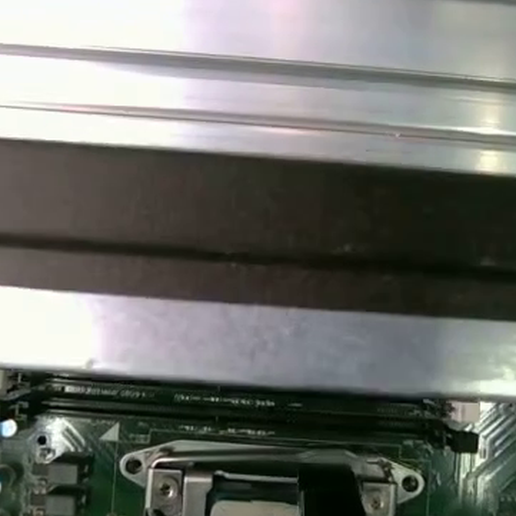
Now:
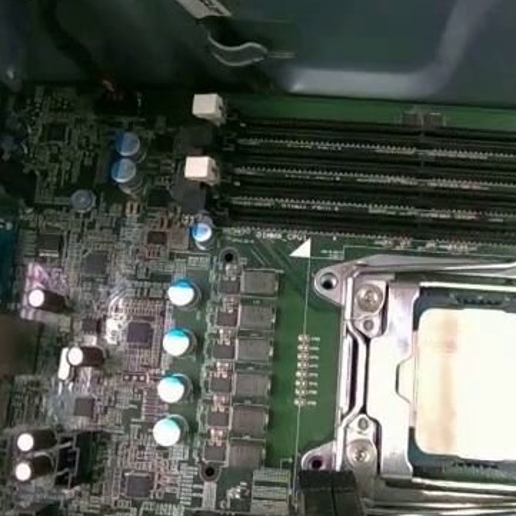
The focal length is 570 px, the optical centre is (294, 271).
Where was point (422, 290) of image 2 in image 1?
[216, 479]
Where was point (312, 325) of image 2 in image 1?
[119, 504]
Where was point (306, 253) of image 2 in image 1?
[114, 437]
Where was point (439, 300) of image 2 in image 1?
[233, 487]
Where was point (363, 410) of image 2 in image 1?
out of view
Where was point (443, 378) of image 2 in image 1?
out of view
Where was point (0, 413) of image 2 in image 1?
out of view
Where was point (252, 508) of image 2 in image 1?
out of view
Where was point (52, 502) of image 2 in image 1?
out of view
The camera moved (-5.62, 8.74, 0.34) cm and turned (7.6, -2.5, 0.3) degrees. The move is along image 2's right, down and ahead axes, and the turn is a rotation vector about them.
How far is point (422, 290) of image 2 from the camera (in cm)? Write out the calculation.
Same point in image 1: (216, 479)
Lens distortion: small
Corrected for the turn = (216, 479) rotated by (-7.6, 2.5, -0.3) degrees = (239, 569)
Disparity in y = 569 − 290 = 279 px
Pixels from centre = 569 − 271 = 298 px
Depth = (focal length × move down − pixels from centre × move ahead) ÷ disparity = (570 × 8.74 − 298 × 0.34) ÷ 279 = (4981.8 − 101.32) ÷ 279 = 4880.48 ÷ 279 = 17.5 cm
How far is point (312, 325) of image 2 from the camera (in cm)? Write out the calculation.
Same point in image 1: (119, 504)
Lens distortion: small
Corrected for the turn = (119, 504) rotated by (-7.6, 2.5, -0.3) degrees = (137, 595)
Disparity in y = 595 − 325 = 270 px
Pixels from centre = 595 − 271 = 324 px
Depth = (focal length × move down − pixels from centre × move ahead) ÷ disparity = (570 × 8.74 − 324 × 0.34) ÷ 270 = (4981.8 − 110.16) ÷ 270 = 4871.64 ÷ 270 = 18.0 cm
